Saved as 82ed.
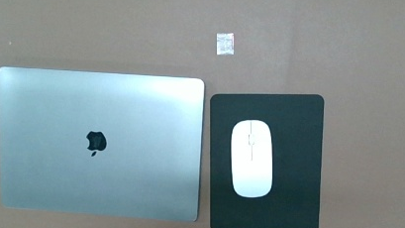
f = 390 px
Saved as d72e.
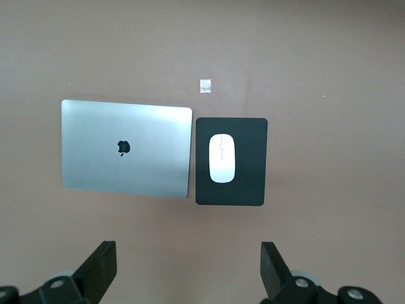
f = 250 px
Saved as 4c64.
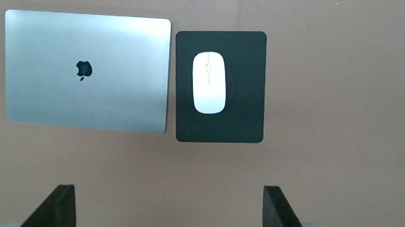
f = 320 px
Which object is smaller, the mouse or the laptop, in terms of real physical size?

the mouse

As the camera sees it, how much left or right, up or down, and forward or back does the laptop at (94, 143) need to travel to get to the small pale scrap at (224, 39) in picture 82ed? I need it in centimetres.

right by 19.1 cm, up by 14.6 cm and back by 2.2 cm

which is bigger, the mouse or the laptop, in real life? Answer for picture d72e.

the laptop

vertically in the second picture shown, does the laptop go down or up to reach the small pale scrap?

up

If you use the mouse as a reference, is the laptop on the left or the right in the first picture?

left

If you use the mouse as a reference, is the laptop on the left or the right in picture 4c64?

left

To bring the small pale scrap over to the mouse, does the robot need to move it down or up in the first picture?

down

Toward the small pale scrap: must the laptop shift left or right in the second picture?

right

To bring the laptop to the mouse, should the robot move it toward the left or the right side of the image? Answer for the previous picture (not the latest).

right

